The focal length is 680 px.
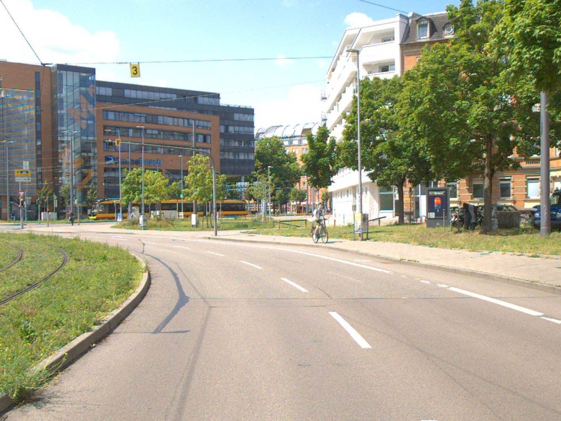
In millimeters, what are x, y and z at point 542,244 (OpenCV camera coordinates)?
(8994, 1115, 23471)

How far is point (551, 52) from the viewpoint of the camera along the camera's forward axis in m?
13.6

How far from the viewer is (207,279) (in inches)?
668

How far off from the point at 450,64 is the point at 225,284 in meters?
18.4

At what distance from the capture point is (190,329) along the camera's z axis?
9522 mm

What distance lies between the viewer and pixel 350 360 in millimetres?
7431

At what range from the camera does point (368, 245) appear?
29.7 metres

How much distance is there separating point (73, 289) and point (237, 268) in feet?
26.7

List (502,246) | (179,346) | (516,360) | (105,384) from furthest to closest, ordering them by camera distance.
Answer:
(502,246) → (179,346) → (516,360) → (105,384)

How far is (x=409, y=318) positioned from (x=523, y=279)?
630 centimetres

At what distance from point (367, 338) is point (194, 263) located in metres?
14.0

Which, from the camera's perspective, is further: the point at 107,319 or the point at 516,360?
the point at 107,319

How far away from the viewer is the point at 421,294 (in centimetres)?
1396

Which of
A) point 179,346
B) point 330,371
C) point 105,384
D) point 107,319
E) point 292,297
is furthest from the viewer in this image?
point 292,297

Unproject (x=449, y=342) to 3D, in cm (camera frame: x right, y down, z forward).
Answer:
(210, 156, 849)

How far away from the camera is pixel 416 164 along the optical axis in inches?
1649

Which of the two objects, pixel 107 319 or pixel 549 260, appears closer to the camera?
pixel 107 319

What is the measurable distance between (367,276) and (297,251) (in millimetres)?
11624

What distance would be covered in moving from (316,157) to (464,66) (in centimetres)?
1257

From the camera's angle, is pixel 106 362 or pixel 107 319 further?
pixel 107 319

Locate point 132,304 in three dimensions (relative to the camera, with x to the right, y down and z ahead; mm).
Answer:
(-2415, 1454, 11187)

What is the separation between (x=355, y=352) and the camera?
7.87 meters

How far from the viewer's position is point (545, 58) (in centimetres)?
1319
